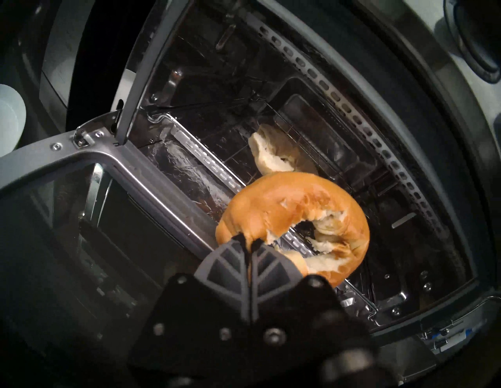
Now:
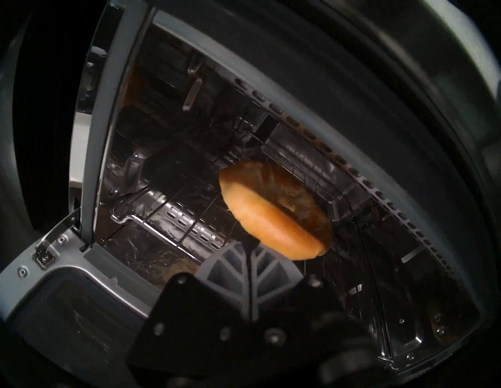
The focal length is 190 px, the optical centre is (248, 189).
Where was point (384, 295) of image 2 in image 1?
[372, 255]
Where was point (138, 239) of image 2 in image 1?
[160, 157]
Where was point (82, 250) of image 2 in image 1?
[115, 145]
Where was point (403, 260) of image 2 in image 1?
[393, 226]
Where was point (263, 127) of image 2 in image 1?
[278, 98]
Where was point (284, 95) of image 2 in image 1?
[289, 15]
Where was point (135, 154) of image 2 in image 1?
[176, 71]
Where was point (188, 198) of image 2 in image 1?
[205, 138]
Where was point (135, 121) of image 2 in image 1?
[184, 41]
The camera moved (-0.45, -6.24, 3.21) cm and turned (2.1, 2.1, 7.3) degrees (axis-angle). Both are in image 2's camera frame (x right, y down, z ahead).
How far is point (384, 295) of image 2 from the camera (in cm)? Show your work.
In image 1: (372, 255)
Lens distortion: too large to triangulate
Estimated depth ≈ 22.3 cm
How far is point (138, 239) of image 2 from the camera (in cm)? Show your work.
In image 1: (160, 157)
Lens distortion: too large to triangulate
Estimated depth ≈ 17.0 cm
